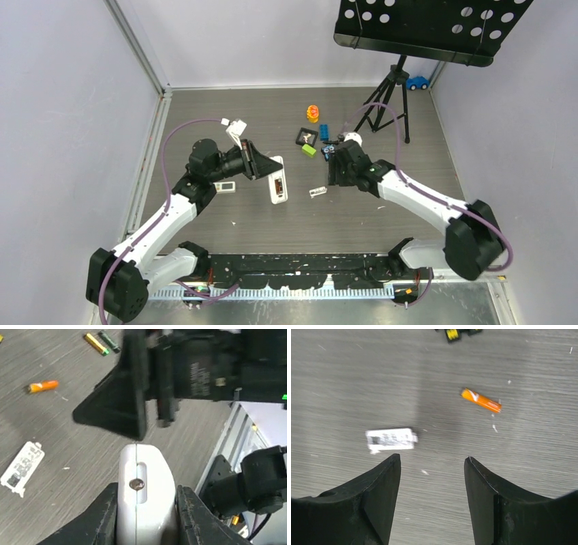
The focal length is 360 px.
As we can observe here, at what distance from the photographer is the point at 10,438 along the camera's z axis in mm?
387

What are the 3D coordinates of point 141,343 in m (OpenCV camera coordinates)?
(-0.002, -0.071, 0.275)

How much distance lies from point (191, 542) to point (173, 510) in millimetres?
29

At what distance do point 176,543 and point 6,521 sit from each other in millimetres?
279

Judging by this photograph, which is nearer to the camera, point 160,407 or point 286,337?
point 286,337

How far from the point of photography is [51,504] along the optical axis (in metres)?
0.390

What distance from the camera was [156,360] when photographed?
0.289 metres

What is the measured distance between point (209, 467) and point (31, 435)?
34.5 centimetres

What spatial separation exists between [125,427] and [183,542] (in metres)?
0.238

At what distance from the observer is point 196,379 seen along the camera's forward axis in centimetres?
30.0

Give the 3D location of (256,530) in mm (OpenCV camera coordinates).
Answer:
(206, 170, 634)

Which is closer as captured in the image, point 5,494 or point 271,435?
point 5,494

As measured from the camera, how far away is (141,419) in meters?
0.316

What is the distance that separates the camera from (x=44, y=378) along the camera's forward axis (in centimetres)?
45.4

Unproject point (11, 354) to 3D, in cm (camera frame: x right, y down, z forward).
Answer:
(-15.8, -9.9, 43.3)

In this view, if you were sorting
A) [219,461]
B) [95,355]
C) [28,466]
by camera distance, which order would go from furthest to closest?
1. [219,461]
2. [95,355]
3. [28,466]

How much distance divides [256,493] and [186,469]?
0.128 metres

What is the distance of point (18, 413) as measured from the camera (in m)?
0.407

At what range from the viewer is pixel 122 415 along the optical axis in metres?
0.327

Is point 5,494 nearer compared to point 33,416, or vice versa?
point 5,494

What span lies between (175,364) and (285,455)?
27.8 cm

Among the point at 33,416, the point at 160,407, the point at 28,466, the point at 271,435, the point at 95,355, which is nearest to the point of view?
the point at 160,407

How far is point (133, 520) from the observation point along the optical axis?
0.109 meters
